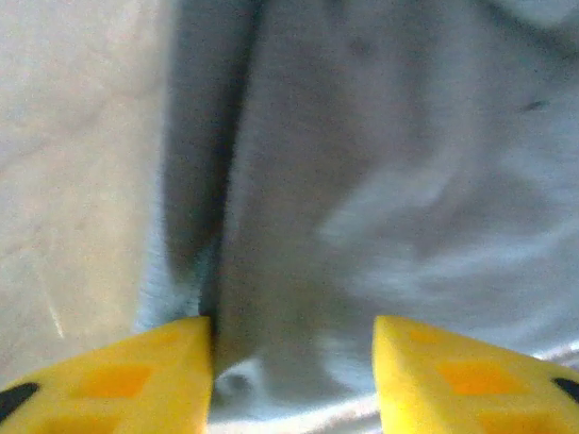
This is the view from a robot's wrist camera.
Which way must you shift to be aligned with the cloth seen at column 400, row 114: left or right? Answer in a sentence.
In this image, the cloth seen at column 400, row 114 sits on the gripper's right.
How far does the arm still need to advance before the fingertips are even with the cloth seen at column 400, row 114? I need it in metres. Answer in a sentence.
The approach-axis offset between the TCP and the cloth seen at column 400, row 114 is 0.023 metres.
